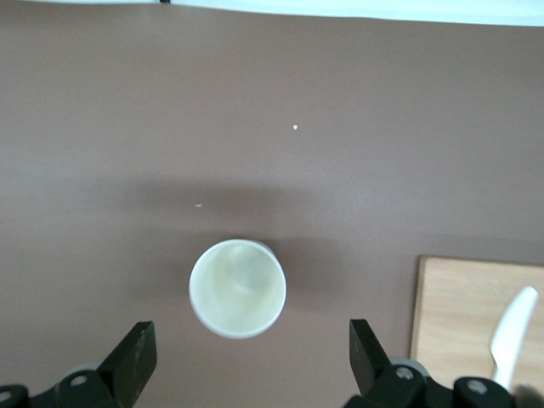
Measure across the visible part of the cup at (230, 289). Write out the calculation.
True size ≈ 7.6 cm
Edge pixels: (189, 289), (286, 289)
Size in the image = 286 - 189 = 97 px
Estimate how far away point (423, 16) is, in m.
0.323
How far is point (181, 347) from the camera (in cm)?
34.3
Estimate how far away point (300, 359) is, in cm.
33.6
